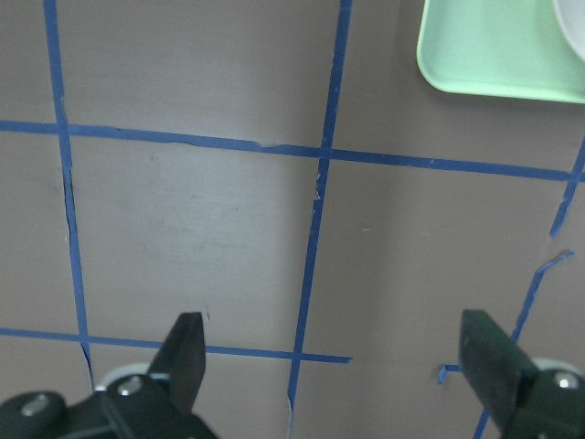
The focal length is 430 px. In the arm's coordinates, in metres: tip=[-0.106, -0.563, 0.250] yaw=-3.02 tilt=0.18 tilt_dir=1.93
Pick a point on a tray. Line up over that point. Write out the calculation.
Tray: pixel (492, 48)
Going straight down, the gripper lands at: (305, 157)
Error right in the picture ≈ 0.160 m
Error up in the picture ≈ 0.091 m
Picture right, in the arm's axes = (cos(yaw), sin(yaw)) = (cos(-3.02), sin(-3.02)) = (-0.993, -0.121)
Picture up, in the arm's axes = (-sin(yaw), cos(yaw)) = (0.121, -0.993)
Move = error right * picture right + error up * picture up = 0.160 * (-0.993, -0.121) + 0.091 * (0.121, -0.993) = (-0.148, -0.110) m
Goal = tip + move = (-0.106, -0.563) + (-0.148, -0.110) = (-0.254, -0.673) m
Length of the move = sqrt((-0.148)^2 + (-0.110)^2) = 0.184 m
Lined up already (within 0.02 m)? 0.184 >= 0.02, so no
